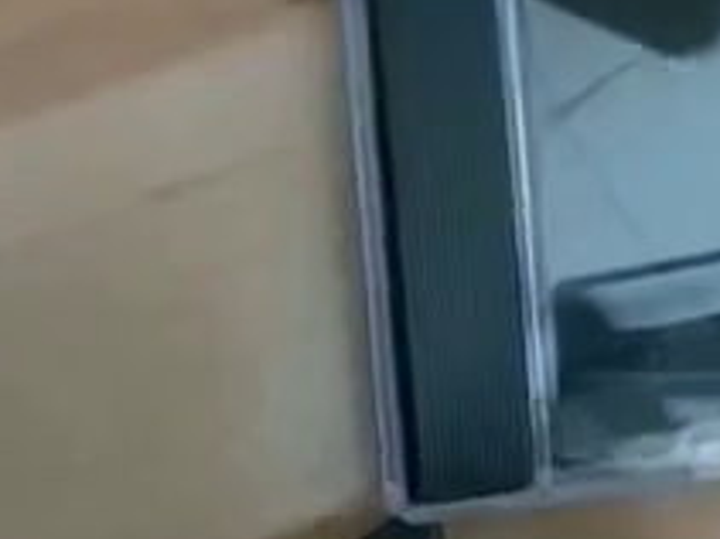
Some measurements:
Prompt: Estimate depth: the point at x=551, y=288. [mm]
Response: 113

Prompt: Distance of the point at x=223, y=254 relative to the point at x=220, y=325, in mm?
Response: 7

Prompt: Compute the norm of the vector from the point at x=551, y=288 to the point at x=141, y=363. [mm]
Response: 41

Prompt: What's the distance to the point at x=220, y=325 from the camera position, in mm?
Response: 106

Prompt: At what distance from the camera does the point at x=223, y=254 appear, in mm?
Response: 107

Prompt: How far into the scene is the point at x=632, y=80, counting from the camera, in mm?
Response: 116

